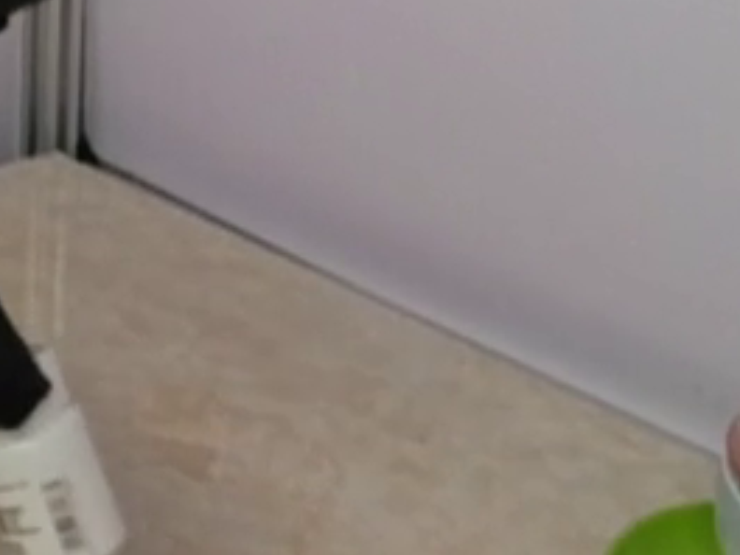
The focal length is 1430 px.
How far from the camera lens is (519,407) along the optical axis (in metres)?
0.700

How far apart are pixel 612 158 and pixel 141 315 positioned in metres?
0.255

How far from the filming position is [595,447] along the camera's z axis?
675 millimetres

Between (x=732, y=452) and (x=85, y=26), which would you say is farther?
(x=85, y=26)

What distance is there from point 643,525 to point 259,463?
16.8 cm

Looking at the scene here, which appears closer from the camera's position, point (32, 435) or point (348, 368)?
point (32, 435)

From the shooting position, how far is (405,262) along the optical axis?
82.3 centimetres

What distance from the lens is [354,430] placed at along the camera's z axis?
0.661 metres

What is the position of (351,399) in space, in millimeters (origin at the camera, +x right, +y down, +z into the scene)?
(-9, 59, 688)

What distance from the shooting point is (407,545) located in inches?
22.99

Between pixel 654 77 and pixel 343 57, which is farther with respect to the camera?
pixel 343 57

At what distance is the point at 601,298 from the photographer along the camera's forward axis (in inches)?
29.14

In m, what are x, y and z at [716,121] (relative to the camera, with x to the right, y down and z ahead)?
(0.165, -0.073, 0.673)

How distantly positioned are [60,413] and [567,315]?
0.433 meters

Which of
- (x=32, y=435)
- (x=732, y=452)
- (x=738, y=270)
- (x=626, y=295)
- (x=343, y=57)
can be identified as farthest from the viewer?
(x=343, y=57)

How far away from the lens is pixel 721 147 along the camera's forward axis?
0.673 metres

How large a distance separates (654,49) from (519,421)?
191 millimetres

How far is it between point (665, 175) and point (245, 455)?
0.248 meters

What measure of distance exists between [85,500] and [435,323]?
46.0 cm

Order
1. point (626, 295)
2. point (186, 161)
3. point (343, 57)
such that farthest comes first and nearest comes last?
point (186, 161) → point (343, 57) → point (626, 295)

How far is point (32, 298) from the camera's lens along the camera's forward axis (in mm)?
745

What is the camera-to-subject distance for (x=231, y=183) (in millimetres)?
904

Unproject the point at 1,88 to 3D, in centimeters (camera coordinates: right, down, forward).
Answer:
(-25.5, -13.1, 96.4)
